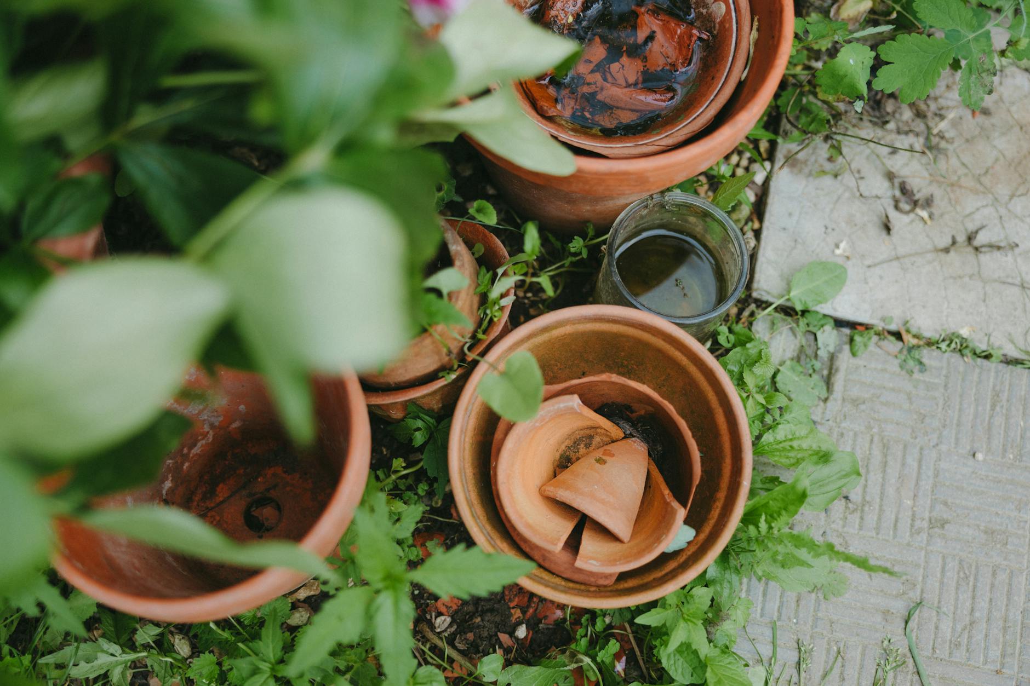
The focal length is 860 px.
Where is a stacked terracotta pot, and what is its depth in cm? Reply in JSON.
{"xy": [606, 457], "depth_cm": 49.8}
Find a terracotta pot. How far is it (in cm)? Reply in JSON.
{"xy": [230, 500], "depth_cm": 54.8}
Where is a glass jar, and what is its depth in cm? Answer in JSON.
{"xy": [692, 233], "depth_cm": 59.2}
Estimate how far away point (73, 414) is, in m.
0.256
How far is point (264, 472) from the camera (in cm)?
55.5
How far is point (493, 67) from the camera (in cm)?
33.8
